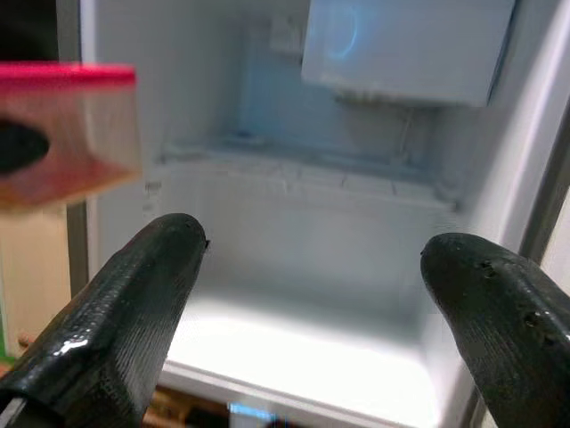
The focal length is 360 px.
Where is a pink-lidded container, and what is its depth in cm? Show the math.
Position in the image: (69, 146)
Edge pixels: (70, 63), (70, 201)
Span in pixels = 201 - 63 = 138 px
True span ≈ 6.6 cm
Distance from the camera = focal length · true span / span in pixels = 360 · 6.6 / 138 = 17.2 cm
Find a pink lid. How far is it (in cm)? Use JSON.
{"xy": [19, 76], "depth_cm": 14.6}
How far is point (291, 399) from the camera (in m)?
0.343
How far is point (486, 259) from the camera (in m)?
0.076
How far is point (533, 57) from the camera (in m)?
0.274
